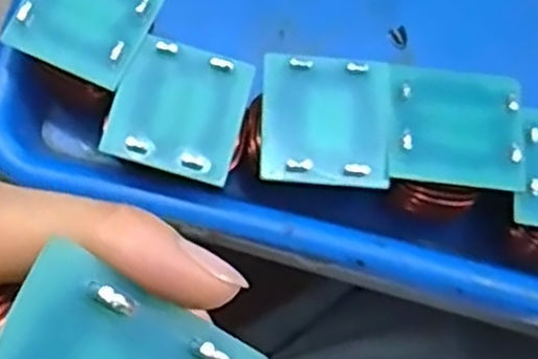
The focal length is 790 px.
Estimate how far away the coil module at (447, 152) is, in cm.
29.4
